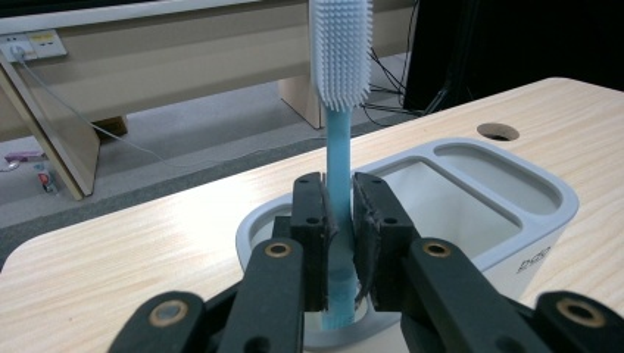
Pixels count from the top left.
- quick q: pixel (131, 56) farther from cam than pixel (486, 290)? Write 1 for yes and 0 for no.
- 1
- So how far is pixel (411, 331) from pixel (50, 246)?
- 34.7 cm.
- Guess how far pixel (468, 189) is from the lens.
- 15.4 cm.
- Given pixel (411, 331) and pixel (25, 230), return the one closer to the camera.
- Pixel (411, 331).
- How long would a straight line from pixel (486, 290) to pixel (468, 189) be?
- 10.8 cm.
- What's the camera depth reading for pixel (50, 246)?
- 29.3 cm.
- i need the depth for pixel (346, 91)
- 9.1 cm.
